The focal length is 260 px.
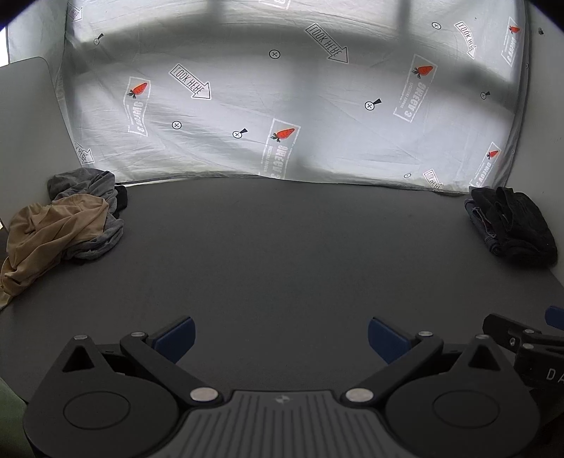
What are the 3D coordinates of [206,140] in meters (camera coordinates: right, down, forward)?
(-0.232, -0.357, 0.721)

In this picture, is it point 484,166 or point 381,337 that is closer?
point 381,337

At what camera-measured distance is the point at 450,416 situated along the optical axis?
0.04 meters

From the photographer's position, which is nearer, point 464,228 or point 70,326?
point 70,326

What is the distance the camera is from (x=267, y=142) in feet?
2.41

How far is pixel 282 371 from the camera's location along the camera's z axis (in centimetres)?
34.8

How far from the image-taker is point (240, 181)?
80.1 cm

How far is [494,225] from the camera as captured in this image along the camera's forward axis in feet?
1.91

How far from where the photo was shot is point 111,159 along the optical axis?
2.322 feet

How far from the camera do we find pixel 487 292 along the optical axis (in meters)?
0.47

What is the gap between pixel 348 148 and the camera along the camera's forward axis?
2.435ft

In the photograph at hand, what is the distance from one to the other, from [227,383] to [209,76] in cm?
74.1

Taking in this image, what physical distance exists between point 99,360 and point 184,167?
0.83m

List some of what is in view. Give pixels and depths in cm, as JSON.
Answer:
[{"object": "desk", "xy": [282, 254], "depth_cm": 53.8}]

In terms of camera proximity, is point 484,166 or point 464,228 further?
point 484,166

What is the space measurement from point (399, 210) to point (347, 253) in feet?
1.00

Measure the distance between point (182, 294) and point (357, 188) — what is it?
636 mm

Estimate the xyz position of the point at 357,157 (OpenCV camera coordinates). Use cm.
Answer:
(24.1, -31.6, 76.4)
